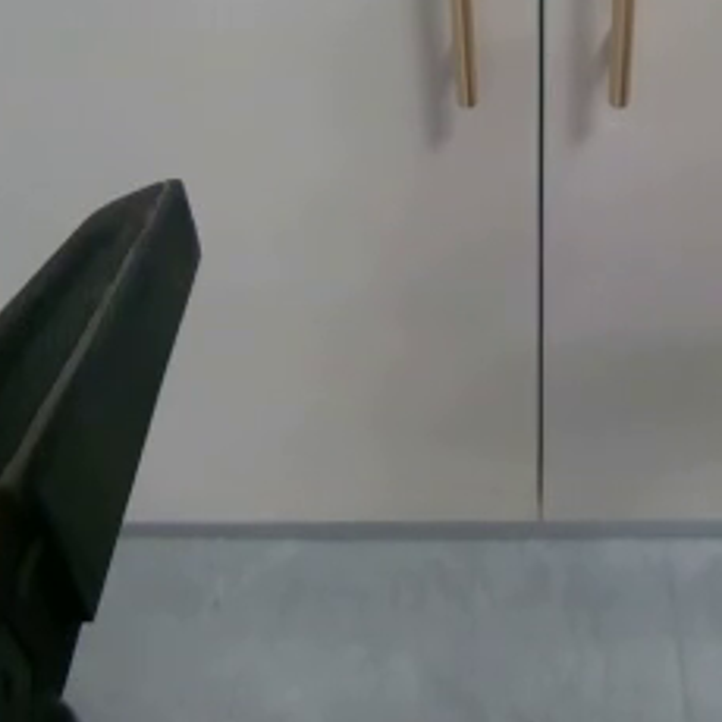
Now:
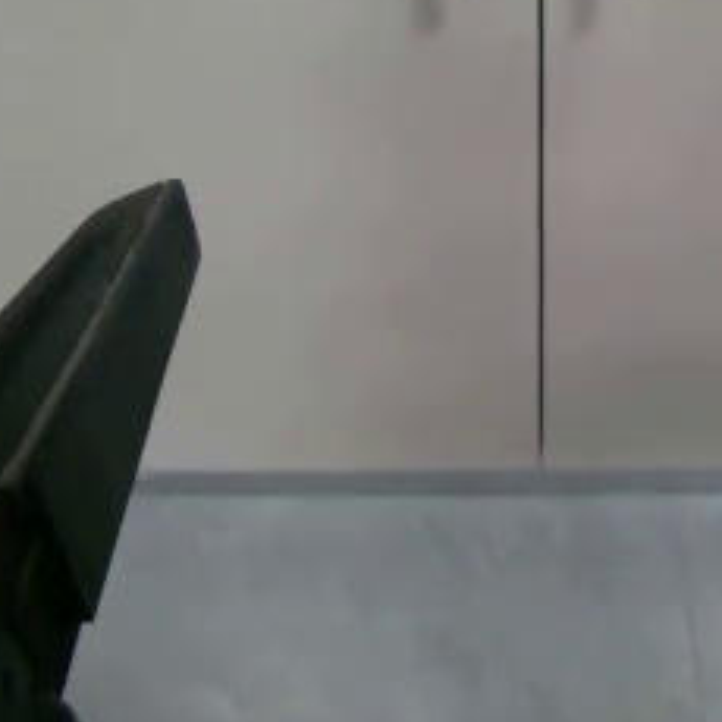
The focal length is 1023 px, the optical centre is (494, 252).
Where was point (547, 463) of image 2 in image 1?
[546, 513]
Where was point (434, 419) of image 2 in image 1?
[440, 473]
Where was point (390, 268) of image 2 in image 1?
[400, 342]
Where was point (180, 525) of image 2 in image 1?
[198, 566]
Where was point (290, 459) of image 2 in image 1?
[303, 509]
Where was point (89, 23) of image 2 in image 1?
[127, 133]
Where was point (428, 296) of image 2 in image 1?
[435, 367]
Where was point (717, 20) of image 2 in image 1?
[702, 133]
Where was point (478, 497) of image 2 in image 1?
[480, 540]
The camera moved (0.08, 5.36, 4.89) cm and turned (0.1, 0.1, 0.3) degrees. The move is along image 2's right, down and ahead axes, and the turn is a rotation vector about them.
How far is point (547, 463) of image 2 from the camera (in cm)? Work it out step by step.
Same point in image 1: (546, 513)
Lens distortion: small
Corrected for the turn = (546, 513) rotated by (-0.1, -0.1, -0.3) degrees = (546, 515)
Shift in y = 515 - 463 = 52 px
Pixels from centre = 515 - 252 = 263 px
Depth = (focal length · move down - pixels from centre · move ahead) / shift = (1023 · 5.36 - 263 · 4.89) / 52 = (5483.28 - 1286.07) / 52 = 4197.21 / 52 = 80.7 cm
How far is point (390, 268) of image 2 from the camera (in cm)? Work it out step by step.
Same point in image 1: (400, 342)
Lens distortion: small
Corrected for the turn = (400, 342) rotated by (-0.1, -0.1, -0.3) degrees = (399, 344)
Shift in y = 344 - 268 = 76 px
Pixels from centre = 344 - 252 = 92 px
Depth = (focal length · move down - pixels from centre · move ahead) / shift = (1023 · 5.36 - 92 · 4.89) / 76 = (5483.28 - 449.88) / 76 = 5033.4 / 76 = 66.2 cm
